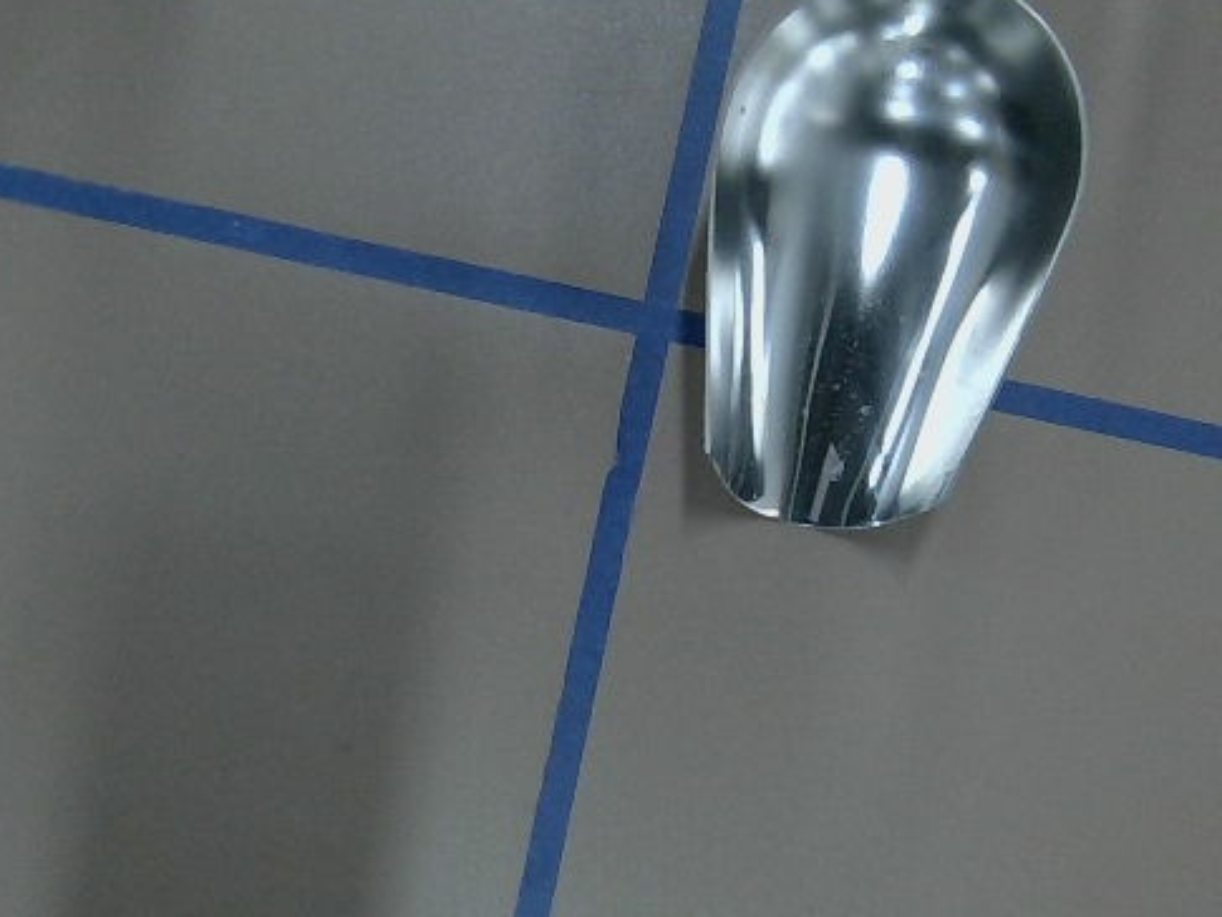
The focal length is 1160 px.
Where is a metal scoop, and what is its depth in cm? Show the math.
Position in the image: (890, 245)
Endpoints: (710, 207), (1063, 248)
Apparent size = sqrt((1063 - 710)^2 + (248 - 207)^2) = 355 px
Real size: about 9.4 cm
Distance from the camera = focal length * real size / apparent size = 1160 * 9.4 / 355 = 30.7 cm
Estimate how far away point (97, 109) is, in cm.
33.0
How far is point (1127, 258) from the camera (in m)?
0.35
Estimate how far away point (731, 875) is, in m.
0.34
